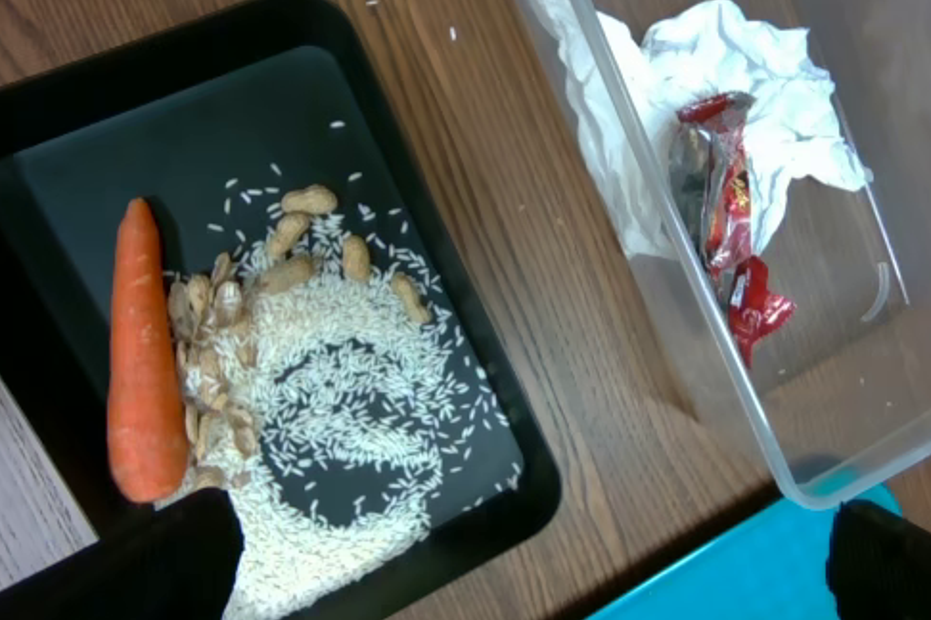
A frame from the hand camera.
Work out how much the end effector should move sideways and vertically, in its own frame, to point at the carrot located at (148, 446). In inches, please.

left by 6.7; down by 4.0

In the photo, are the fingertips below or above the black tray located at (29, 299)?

below

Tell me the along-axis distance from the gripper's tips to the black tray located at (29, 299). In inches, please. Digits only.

7.0

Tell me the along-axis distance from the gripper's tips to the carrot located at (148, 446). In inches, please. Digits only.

5.6

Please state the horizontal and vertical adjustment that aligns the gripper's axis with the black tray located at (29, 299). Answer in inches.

left by 9.0; down by 1.9

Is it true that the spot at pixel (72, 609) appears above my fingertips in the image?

no

